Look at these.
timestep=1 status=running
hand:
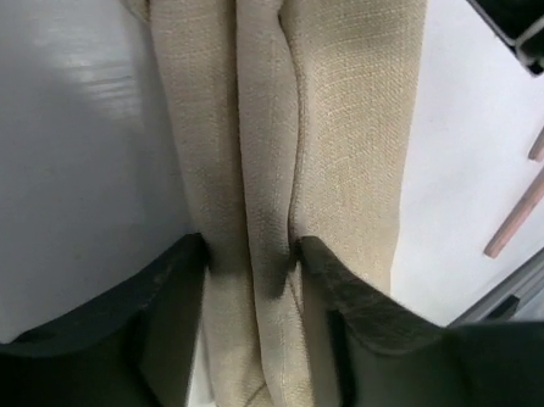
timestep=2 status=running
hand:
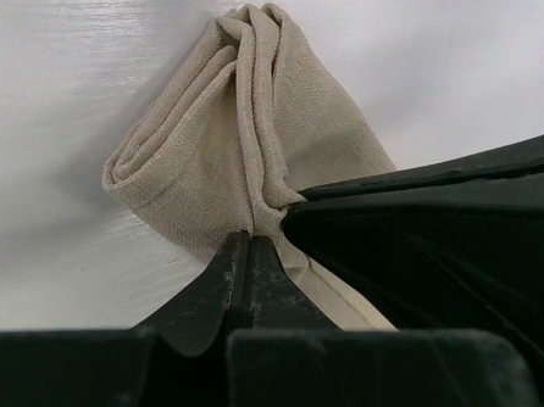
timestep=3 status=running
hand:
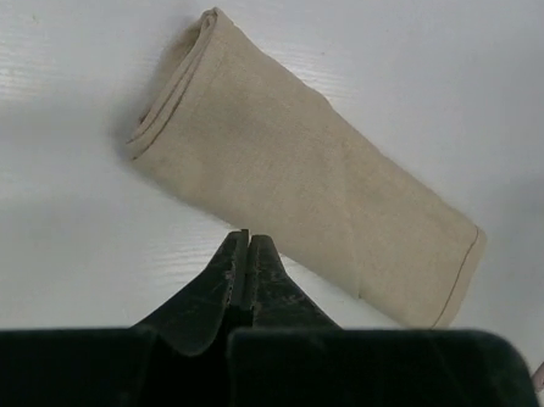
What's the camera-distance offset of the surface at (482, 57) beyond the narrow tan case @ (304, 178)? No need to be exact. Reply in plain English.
By about 55 millimeters.
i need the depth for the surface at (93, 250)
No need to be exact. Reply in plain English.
Around 250 millimeters.
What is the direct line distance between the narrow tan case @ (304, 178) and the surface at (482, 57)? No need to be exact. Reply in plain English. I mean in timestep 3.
Roughly 170 millimeters in a straight line.
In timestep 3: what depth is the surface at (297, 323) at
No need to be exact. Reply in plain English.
Looks like 79 millimeters.
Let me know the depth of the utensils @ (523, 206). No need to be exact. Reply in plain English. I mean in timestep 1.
Close to 399 millimeters.
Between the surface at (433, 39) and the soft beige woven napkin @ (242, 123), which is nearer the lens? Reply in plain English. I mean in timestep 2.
Closer: the soft beige woven napkin @ (242, 123)
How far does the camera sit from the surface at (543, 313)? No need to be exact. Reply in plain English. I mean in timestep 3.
I'd say 428 millimeters.
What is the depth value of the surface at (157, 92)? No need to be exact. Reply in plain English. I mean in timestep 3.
Around 249 millimeters.
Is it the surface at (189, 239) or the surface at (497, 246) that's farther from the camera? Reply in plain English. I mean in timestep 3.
The surface at (497, 246) is further away.
